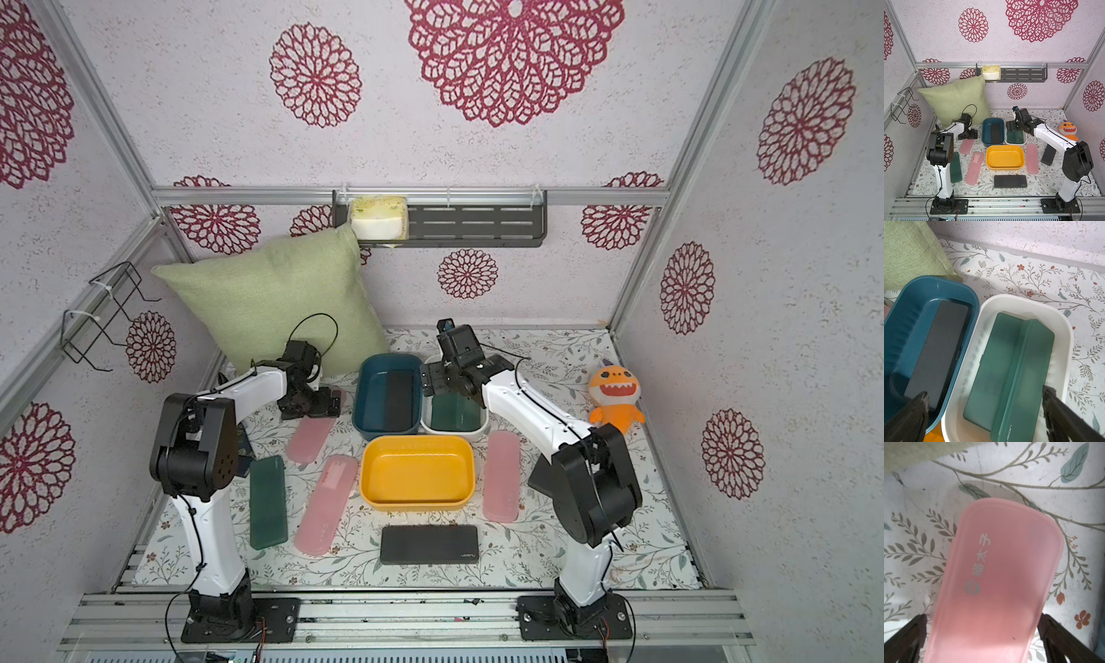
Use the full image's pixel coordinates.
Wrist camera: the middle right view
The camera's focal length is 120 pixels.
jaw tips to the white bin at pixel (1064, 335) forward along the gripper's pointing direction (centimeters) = 13
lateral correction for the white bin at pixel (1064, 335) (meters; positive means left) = -0.14
